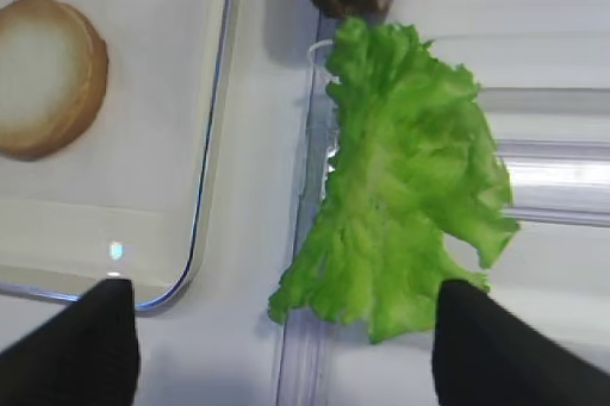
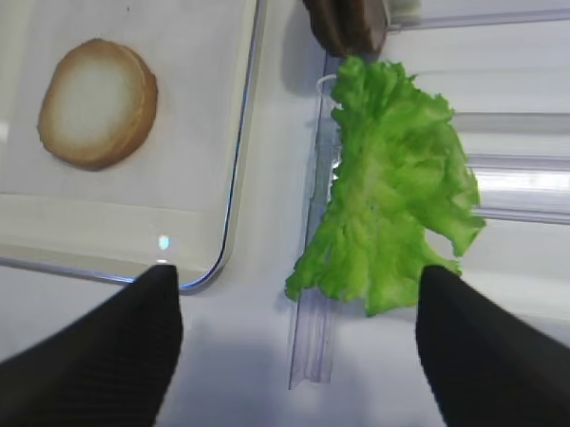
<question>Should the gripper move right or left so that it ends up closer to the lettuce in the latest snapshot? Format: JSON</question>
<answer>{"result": "right"}</answer>
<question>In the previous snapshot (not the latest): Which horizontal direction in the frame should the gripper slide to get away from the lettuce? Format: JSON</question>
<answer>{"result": "left"}</answer>
